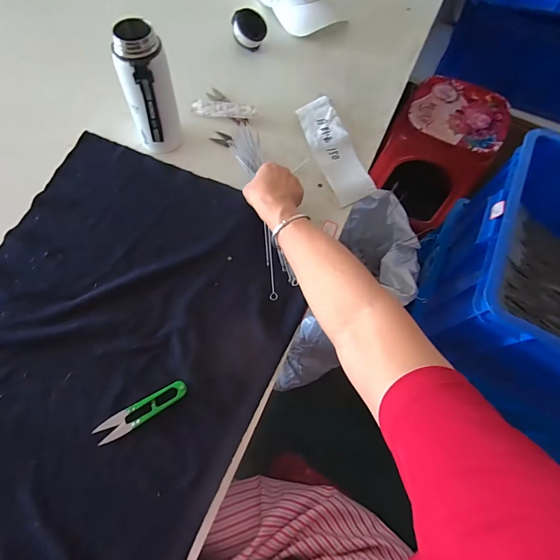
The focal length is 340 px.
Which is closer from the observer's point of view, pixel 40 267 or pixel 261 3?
pixel 40 267

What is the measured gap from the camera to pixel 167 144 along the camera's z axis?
22.94 inches

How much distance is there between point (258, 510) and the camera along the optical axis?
0.45 meters

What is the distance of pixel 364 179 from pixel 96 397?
21.11 inches

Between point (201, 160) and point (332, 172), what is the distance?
0.776ft

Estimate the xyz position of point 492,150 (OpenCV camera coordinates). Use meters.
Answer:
(0.591, -0.367, 0.986)

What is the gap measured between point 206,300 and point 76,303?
0.19 m

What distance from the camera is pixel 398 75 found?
74.3 centimetres

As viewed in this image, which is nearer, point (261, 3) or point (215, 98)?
point (215, 98)

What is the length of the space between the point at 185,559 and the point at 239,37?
2.905ft

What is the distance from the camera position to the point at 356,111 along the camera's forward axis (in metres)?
0.70

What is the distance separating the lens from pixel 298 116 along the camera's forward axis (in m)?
0.65

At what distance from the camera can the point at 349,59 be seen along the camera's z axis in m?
0.74

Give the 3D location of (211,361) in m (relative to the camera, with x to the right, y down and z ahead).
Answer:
(-0.096, 0.111, 0.460)

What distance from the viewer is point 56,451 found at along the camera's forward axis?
39.5cm

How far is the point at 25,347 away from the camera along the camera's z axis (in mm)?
439

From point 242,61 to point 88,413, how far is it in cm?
72.2

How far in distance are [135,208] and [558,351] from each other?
2.230 ft

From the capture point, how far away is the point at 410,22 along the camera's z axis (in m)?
0.84

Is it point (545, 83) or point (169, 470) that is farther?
point (545, 83)

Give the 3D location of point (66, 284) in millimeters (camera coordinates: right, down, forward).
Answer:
(-320, 6, 477)

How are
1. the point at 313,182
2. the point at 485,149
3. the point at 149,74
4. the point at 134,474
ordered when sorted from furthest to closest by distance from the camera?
the point at 485,149 > the point at 313,182 > the point at 149,74 > the point at 134,474

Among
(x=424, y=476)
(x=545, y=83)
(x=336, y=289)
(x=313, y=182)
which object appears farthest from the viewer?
(x=545, y=83)
